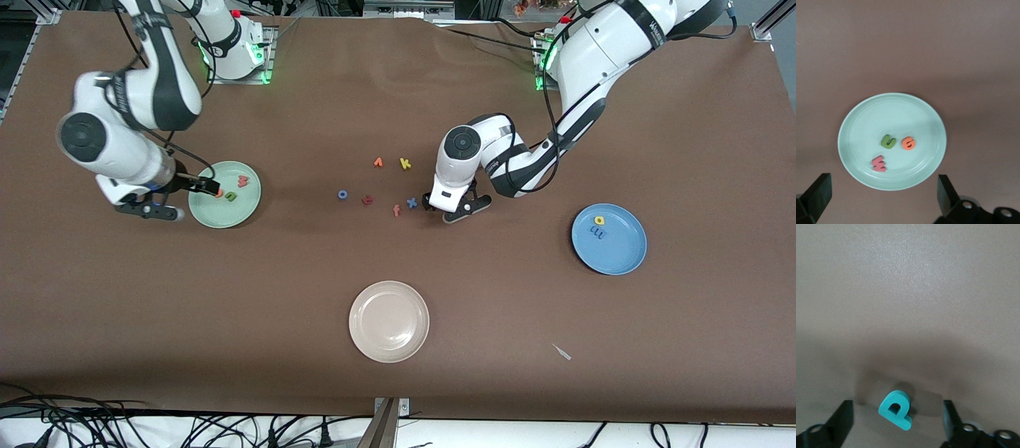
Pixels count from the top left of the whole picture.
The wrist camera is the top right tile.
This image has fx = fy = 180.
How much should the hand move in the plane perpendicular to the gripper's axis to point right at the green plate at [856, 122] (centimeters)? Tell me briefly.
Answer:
Jog 6.4 cm to the left and 2.3 cm up.
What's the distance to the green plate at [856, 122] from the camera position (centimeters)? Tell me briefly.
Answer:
Looks like 33.0 cm.
